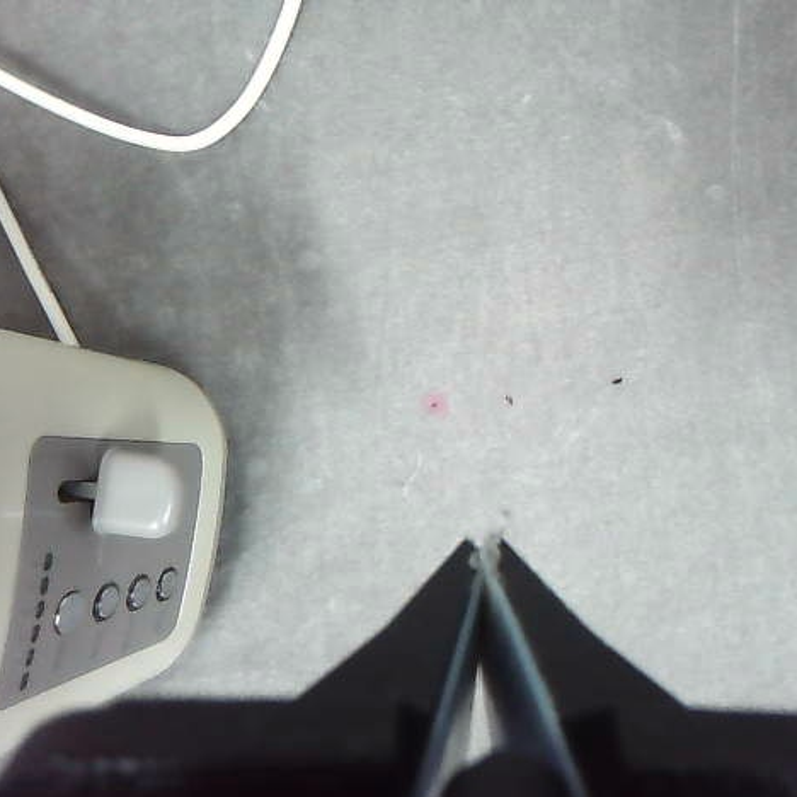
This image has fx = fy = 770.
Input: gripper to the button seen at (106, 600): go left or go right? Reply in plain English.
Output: I'm going with left.
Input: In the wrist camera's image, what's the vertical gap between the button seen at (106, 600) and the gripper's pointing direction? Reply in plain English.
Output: Go 0.089 meters down.
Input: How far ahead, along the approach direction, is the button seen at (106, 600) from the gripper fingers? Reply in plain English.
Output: Still 0.113 meters.
